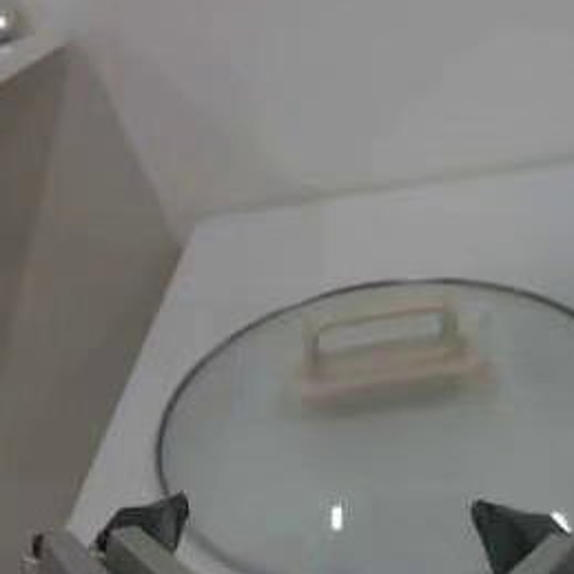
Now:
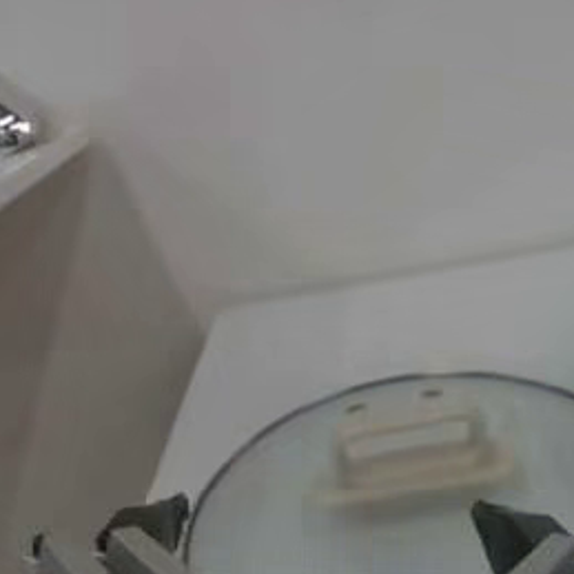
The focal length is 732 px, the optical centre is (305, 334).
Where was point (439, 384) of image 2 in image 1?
[413, 288]
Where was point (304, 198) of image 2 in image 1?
[286, 107]
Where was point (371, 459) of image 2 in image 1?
[342, 349]
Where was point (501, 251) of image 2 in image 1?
[483, 168]
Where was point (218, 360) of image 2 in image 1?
[196, 267]
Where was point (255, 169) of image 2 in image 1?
[237, 76]
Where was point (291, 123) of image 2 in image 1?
[274, 27]
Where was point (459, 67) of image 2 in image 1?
out of view
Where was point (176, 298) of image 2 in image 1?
[155, 208]
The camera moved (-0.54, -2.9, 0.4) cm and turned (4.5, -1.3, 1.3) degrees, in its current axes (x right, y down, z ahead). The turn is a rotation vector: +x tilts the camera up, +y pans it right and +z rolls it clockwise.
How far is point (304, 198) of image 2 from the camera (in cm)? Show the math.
In image 1: (286, 107)
Lens distortion: small
Without the rotation = (286, 107) rotated by (-4.5, 1.3, -1.3) degrees = (298, 169)
Parallax in y = 169 - 198 = -29 px
Pixels from centre = 169 - 334 = -165 px
Depth = (focal length * move down - pixels from centre * move ahead) / parallax = (732 * (-2.9) - (-165) * 0.4) / (-29) = (-2122.8 - (-66)) / (-29) = -2056.8 / (-29) = 70.9 cm
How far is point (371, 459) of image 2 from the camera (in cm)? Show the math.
In image 1: (342, 349)
Lens distortion: small
Without the rotation = (342, 349) rotated by (-4.5, 1.3, -1.3) degrees = (360, 406)
Parallax in y = 406 - 459 = -53 px
Pixels from centre = 406 - 334 = 72 px
Depth = (focal length * move down - pixels from centre * move ahead) / parallax = (732 * (-2.9) - 72 * 0.4) / (-53) = (-2122.8 - 28.8) / (-53) = -2151.6 / (-53) = 40.6 cm
